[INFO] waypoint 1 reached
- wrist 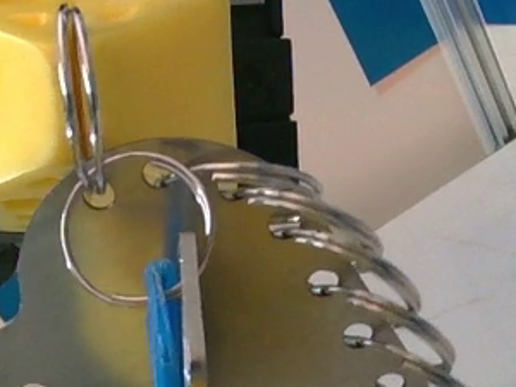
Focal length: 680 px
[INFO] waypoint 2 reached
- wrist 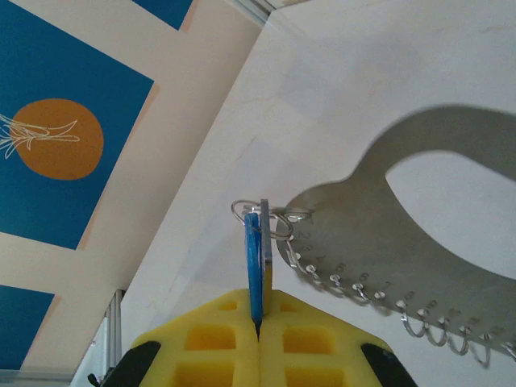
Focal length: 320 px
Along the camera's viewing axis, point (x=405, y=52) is 28 cm out.
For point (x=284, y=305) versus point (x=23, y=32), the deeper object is point (x=23, y=32).
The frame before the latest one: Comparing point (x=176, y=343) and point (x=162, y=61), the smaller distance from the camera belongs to point (x=176, y=343).
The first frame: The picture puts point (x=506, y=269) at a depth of 64 cm.
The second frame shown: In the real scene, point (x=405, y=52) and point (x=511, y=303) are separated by 22 cm, point to point.
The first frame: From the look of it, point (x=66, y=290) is 10 cm from the camera.
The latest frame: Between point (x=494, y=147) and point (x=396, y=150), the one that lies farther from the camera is point (x=396, y=150).
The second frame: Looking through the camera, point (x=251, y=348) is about 6 cm away.
